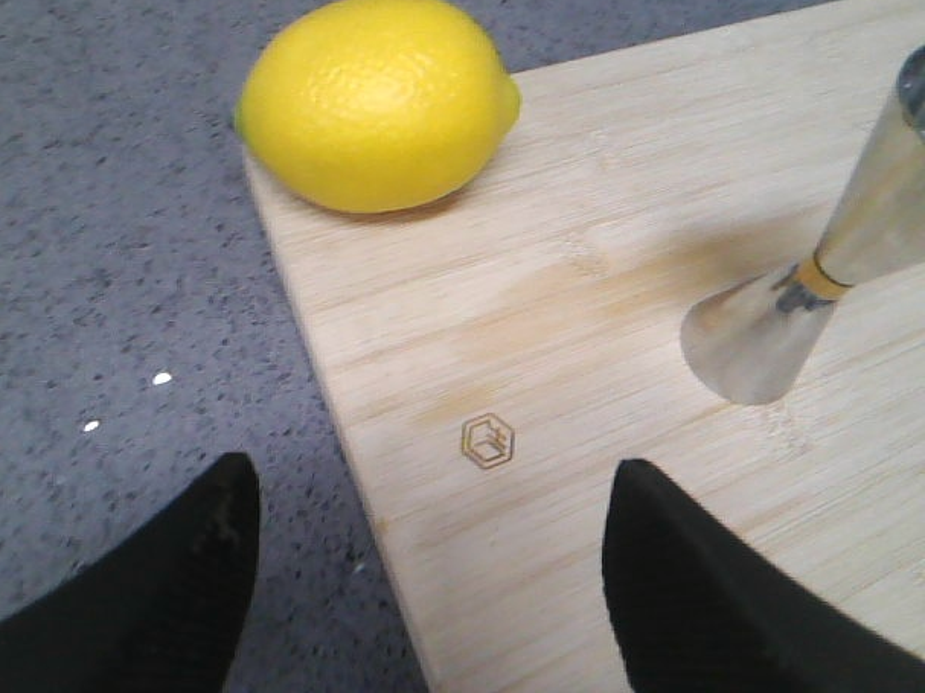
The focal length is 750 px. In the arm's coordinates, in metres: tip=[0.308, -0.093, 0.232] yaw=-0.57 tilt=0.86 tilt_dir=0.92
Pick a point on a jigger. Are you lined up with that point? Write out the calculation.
Jigger: pixel (819, 290)
Going straight down, the gripper lands at: (378, 603)
Gap right in the image ≈ 0.115 m
Gap up in the image ≈ 0.080 m
Image right, in the arm's axes = (cos(yaw), sin(yaw)) = (cos(-0.57), sin(-0.57)) = (0.842, -0.540)
Image up, in the arm's axes = (-sin(yaw), cos(yaw)) = (0.540, 0.842)
Move = gap right × image right + gap up × image up = 0.115 × (0.842, -0.540) + 0.080 × (0.540, 0.842) = (0.140, 0.005) m
New position = tip + move = (0.308, -0.093) + (0.140, 0.005) = (0.448, -0.088) m
Distance to move = √(0.140² + 0.005²) = 0.140 m
Lined up (within 0.02 m)? 0.140 ≥ 0.02, so no
